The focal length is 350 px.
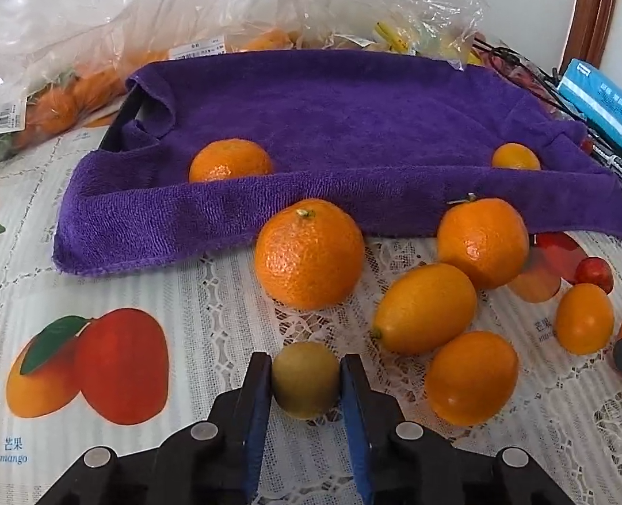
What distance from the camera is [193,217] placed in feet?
0.443

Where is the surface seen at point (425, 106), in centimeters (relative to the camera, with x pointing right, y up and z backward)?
(10.1, 13.0, -28.4)

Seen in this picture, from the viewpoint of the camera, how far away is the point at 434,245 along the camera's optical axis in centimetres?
17.2

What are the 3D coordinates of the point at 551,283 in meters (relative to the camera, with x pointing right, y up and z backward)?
(0.132, -0.015, -0.162)

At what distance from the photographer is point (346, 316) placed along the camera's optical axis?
14.3 cm

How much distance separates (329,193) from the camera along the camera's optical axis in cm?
14.6

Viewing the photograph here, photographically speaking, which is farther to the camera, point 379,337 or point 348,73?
point 348,73

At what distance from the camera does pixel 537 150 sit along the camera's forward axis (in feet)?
0.775

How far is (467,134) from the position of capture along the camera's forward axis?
10.02 inches

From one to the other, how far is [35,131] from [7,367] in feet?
0.748

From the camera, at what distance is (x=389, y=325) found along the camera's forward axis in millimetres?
119

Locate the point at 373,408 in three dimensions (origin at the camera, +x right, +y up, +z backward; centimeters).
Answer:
(1.6, -4.0, -8.4)

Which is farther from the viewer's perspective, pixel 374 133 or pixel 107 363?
pixel 374 133

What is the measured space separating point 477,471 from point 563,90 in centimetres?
46.4

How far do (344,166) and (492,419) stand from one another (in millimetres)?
159

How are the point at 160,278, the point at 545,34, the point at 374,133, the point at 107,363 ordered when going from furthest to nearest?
the point at 545,34, the point at 374,133, the point at 160,278, the point at 107,363

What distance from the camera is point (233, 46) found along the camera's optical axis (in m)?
0.281

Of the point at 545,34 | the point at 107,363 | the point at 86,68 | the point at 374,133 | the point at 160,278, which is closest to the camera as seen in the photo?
the point at 107,363

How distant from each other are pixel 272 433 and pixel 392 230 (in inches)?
4.03

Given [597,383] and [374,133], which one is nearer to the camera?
[597,383]

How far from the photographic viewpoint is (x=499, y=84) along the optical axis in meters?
0.277

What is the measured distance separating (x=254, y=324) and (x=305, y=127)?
6.18 inches

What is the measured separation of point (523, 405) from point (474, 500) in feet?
0.246
